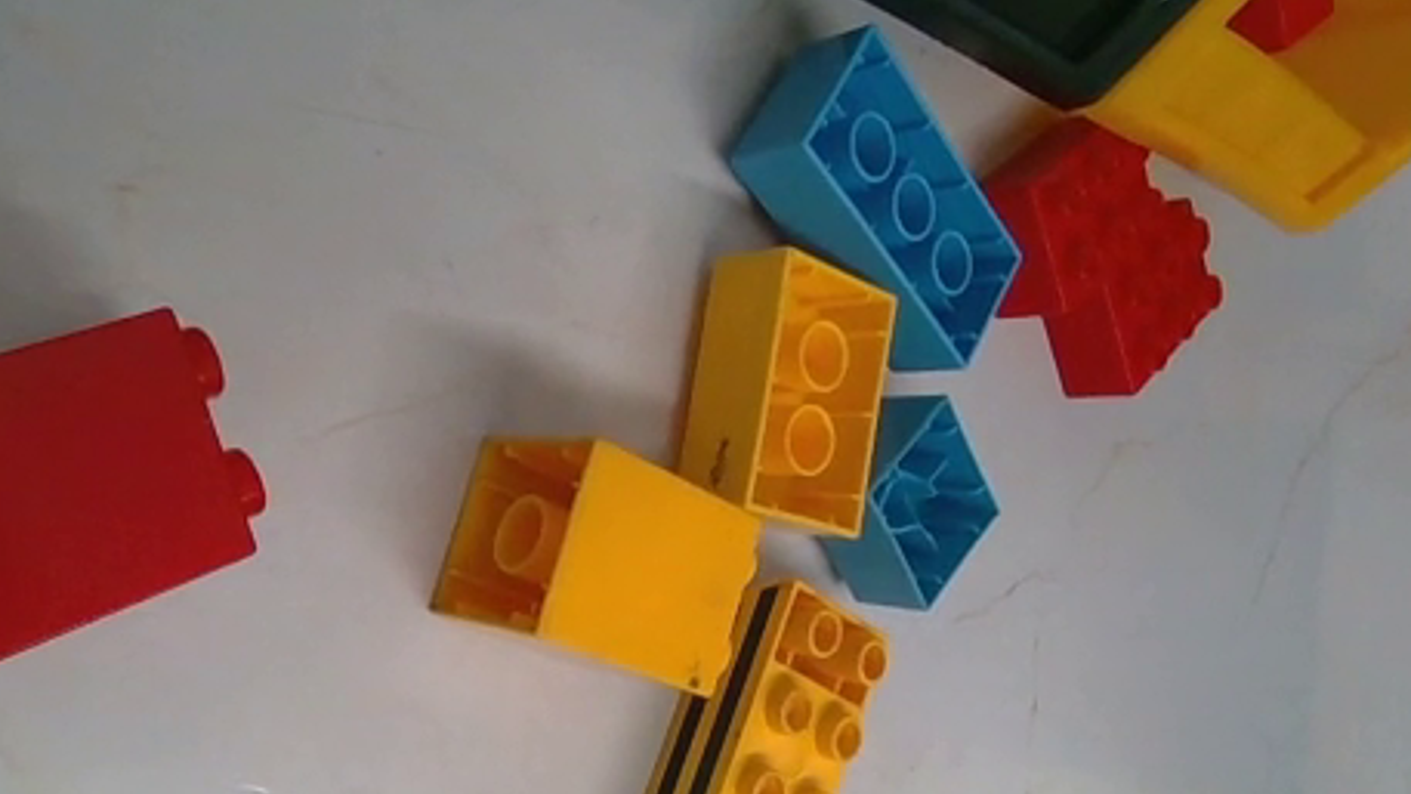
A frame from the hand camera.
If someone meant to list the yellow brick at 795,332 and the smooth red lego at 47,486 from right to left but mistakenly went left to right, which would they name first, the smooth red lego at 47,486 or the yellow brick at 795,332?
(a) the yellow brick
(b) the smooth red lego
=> (b)
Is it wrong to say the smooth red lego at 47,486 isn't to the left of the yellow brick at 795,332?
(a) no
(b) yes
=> (b)
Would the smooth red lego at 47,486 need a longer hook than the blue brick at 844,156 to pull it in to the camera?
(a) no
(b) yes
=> (a)
